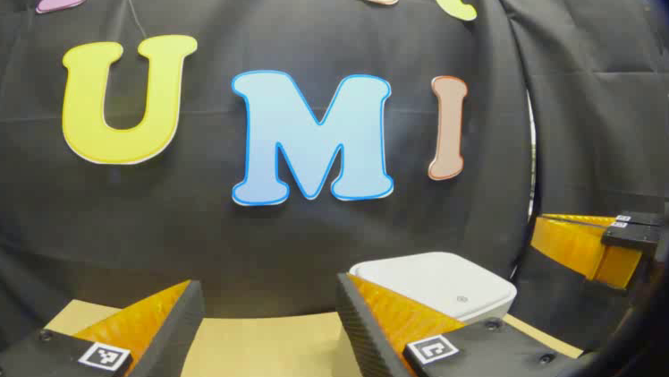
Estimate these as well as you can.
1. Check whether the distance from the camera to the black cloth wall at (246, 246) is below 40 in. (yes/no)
Yes.
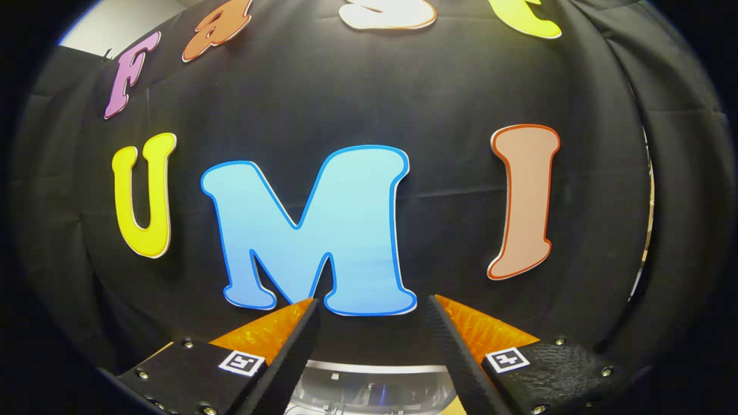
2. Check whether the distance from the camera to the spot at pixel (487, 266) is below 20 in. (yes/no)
Yes.
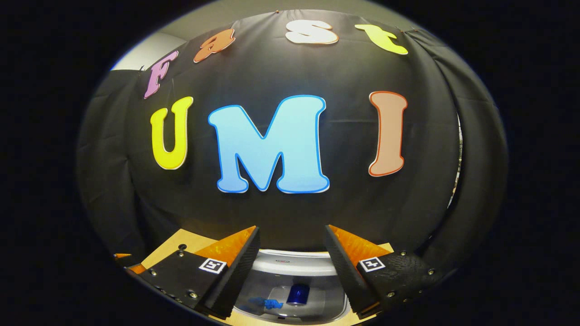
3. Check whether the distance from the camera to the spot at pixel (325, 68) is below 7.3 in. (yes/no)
No.
